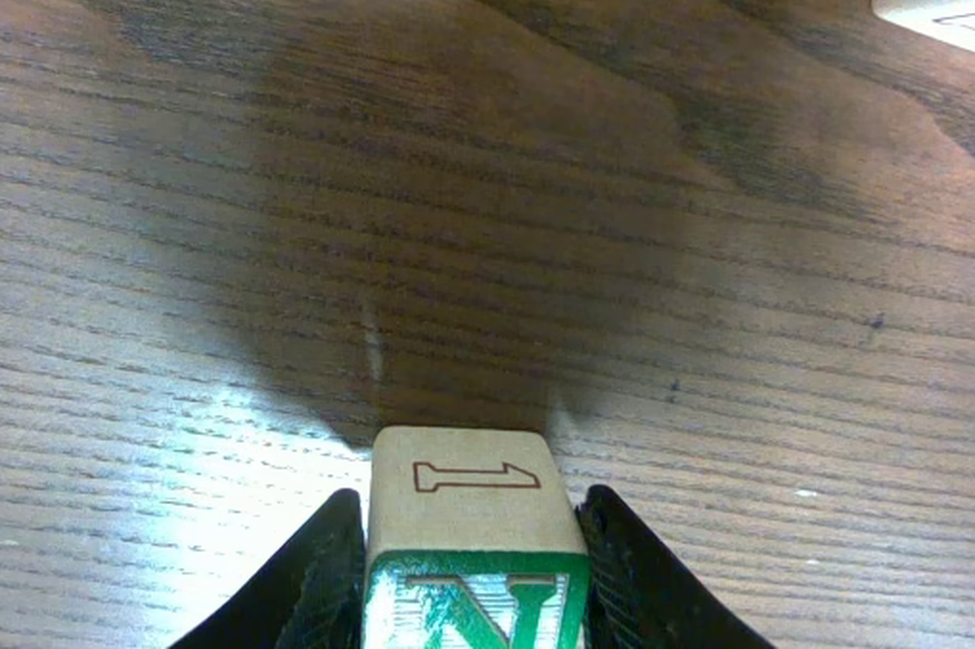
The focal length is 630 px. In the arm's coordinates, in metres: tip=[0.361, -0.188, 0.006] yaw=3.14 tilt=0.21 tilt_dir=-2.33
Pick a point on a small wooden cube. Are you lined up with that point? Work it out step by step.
Small wooden cube: pixel (477, 584)
Going straight down, the gripper lands at: (456, 524)
Error right in the image ≈ 0.001 m
Error up in the image ≈ 0.005 m, ignoring height (the point only appears below the landing spot because of the viewpoint)
Image right, in the arm's axes = (cos(yaw), sin(yaw)) = (cos(3.14), sin(3.14)) = (-1.000, 0.002)
Image up, in the arm's axes = (-sin(yaw), cos(yaw)) = (-0.002, -1.000)
Move = error right × image right + error up × image up = 0.001 × (-1.000, 0.002) + 0.005 × (-0.002, -1.000) = (-0.001, -0.005) m
Goal = tip + move = (0.361, -0.188) + (-0.001, -0.005) = (0.360, -0.193) m
Length of the move = √((-0.001)² + (-0.005)²) = 0.005 m
Lined up (within 0.02 m)? 0.005 < 0.02, so yes
